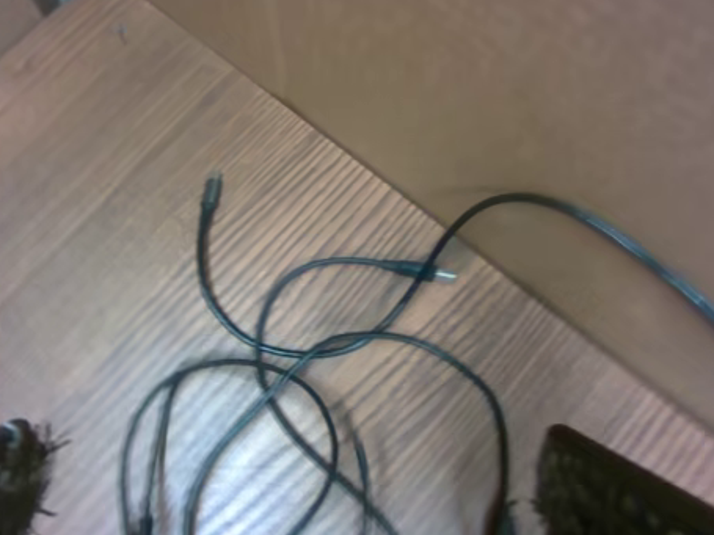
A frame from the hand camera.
depth from camera for the surface at (578, 225)
I need it in millimetres. -> Estimated at 281 mm.
depth from camera for the surface at (448, 256)
I need it in millimetres. -> Estimated at 374 mm.
depth from camera for the surface at (413, 518)
I need it in millimetres. -> Estimated at 326 mm.
depth from camera for the surface at (107, 333)
I need it in millimetres. -> Estimated at 345 mm.
depth from camera for the surface at (350, 41)
I need it in millimetres. -> Estimated at 287 mm.
